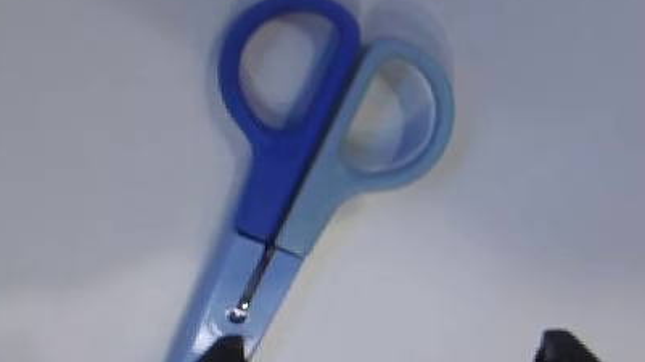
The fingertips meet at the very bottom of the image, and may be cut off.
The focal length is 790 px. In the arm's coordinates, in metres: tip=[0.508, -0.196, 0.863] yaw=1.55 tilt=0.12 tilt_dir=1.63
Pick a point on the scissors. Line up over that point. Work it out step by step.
Scissors: at (288, 172)
Where the gripper would land: (349, 184)
Error right in the image ≈ -0.014 m
Error up in the image ≈ 0.004 m
Image right, in the arm's axes = (cos(yaw), sin(yaw)) = (cos(1.55), sin(1.55)) = (0.021, 1.000)
Image up, in the arm's axes = (-sin(yaw), cos(yaw)) = (-1.000, 0.021)
Move = error right × image right + error up × image up = -0.014 × (0.021, 1.000) + 0.004 × (-1.000, 0.021) = (-0.004, -0.014) m
Goal = tip + move = (0.508, -0.196) + (-0.004, -0.014) = (0.504, -0.210) m
Length of the move = √((-0.004)² + (-0.014)²) = 0.015 m
Lined up already (within 0.02 m)? 0.015 < 0.02, so yes
